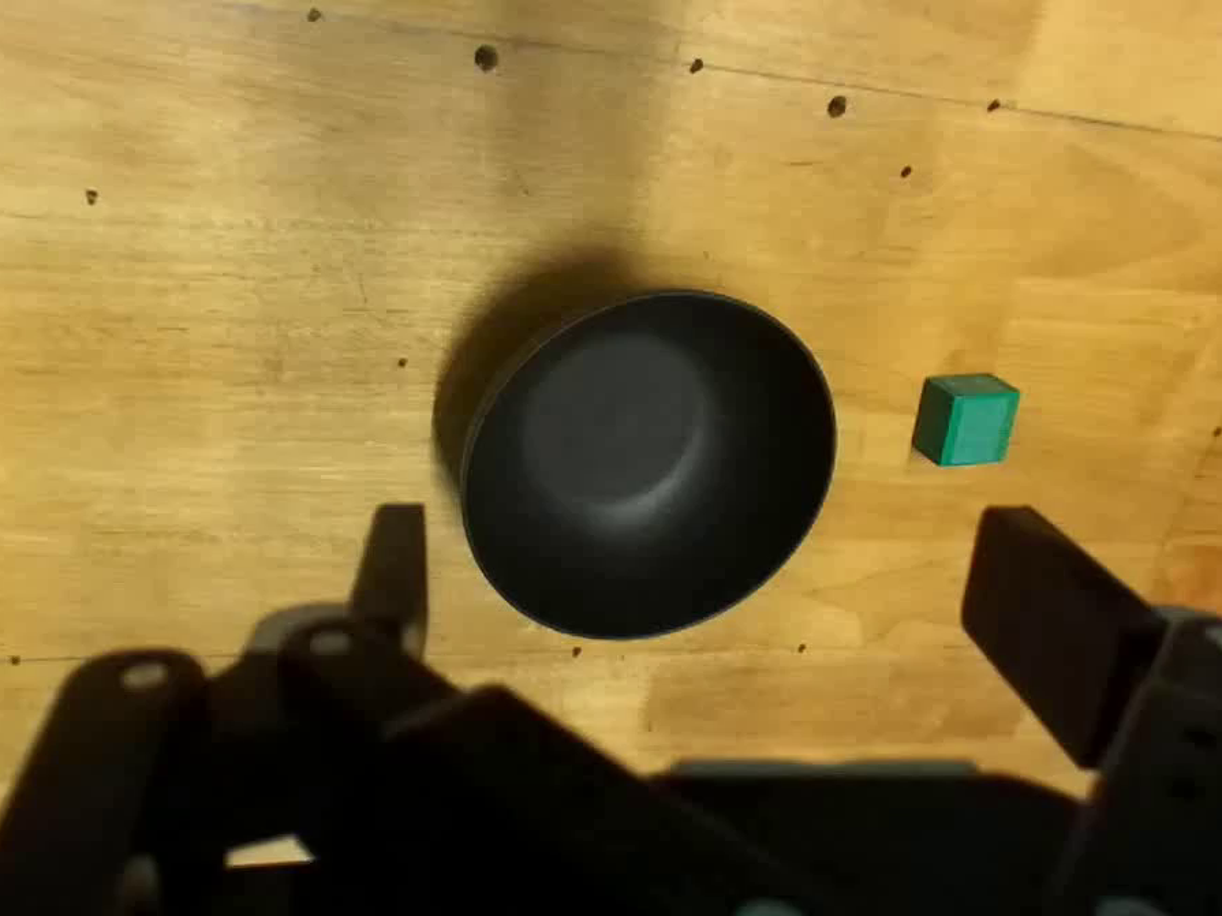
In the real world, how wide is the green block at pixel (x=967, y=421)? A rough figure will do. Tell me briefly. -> About 5 centimeters, judging by the image.
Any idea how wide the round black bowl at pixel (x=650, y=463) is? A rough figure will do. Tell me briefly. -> roughly 17 centimeters
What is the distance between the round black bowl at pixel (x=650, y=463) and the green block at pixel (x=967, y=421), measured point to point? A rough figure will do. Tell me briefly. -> Around 16 centimeters, point to point.
